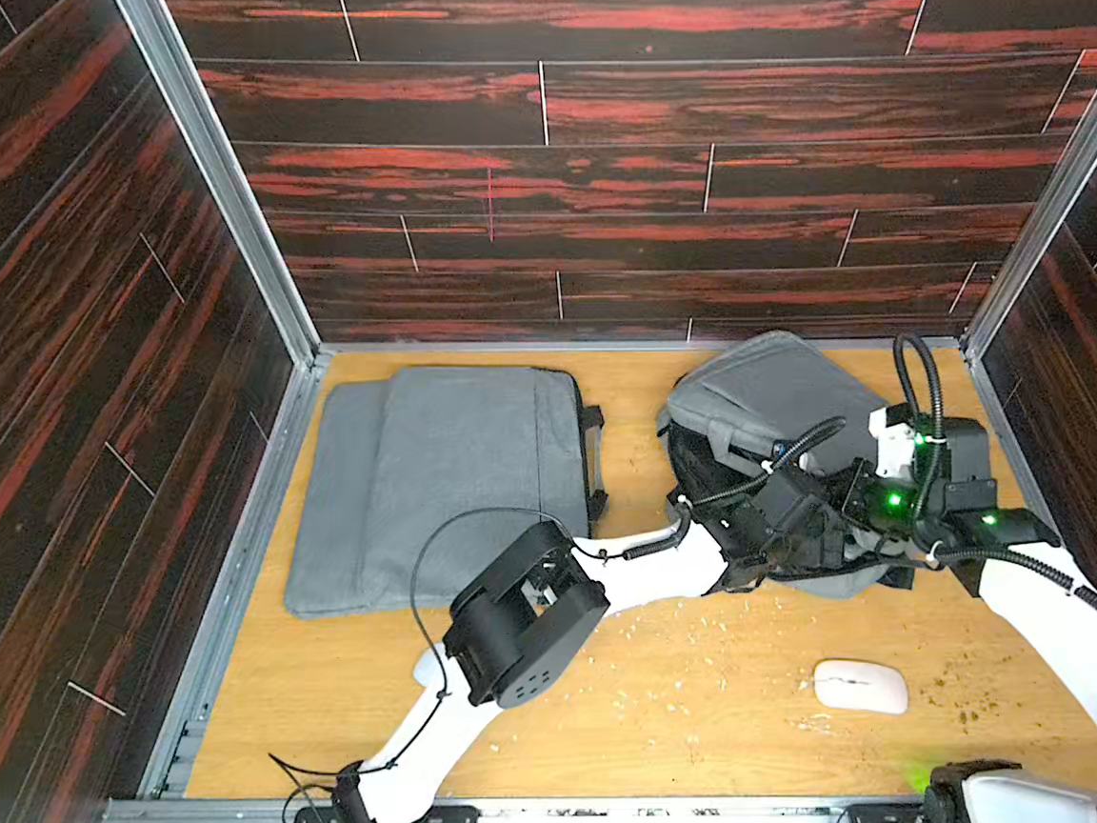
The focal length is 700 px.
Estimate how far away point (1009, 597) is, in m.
0.56
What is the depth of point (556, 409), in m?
1.07
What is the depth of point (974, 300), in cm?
118.7
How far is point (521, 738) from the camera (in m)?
0.82
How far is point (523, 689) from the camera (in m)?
0.55
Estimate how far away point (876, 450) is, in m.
0.77
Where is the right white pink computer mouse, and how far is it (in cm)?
(867, 686), 83.9 cm
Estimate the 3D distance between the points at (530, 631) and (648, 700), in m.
0.36
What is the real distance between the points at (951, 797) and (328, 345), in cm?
114.2
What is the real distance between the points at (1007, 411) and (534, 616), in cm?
97.1
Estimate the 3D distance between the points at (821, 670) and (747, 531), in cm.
25.2
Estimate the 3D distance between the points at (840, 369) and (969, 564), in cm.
56.2
